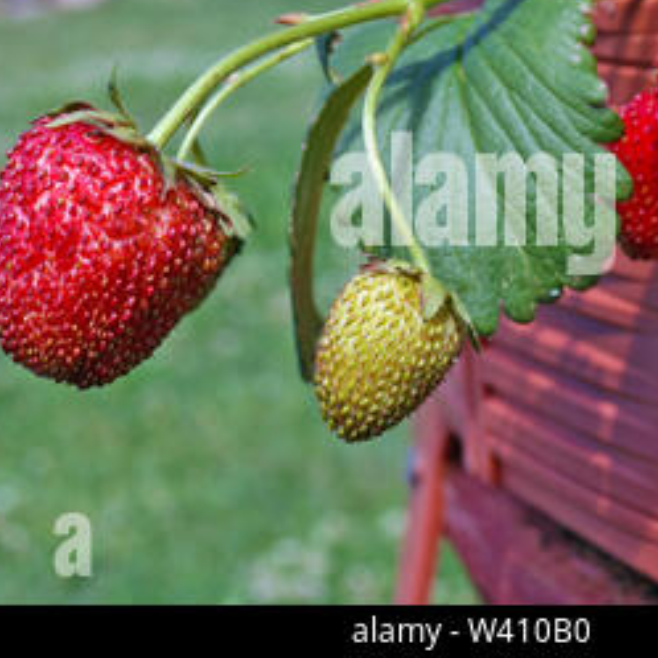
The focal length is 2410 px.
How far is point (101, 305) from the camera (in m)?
0.35
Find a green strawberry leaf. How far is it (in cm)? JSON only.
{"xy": [490, 149], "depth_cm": 36.9}
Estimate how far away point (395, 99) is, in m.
0.39
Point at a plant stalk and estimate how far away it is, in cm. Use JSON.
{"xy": [373, 130], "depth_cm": 36.4}
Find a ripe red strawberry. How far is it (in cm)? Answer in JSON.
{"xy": [99, 247], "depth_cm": 34.7}
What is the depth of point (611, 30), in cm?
39.5
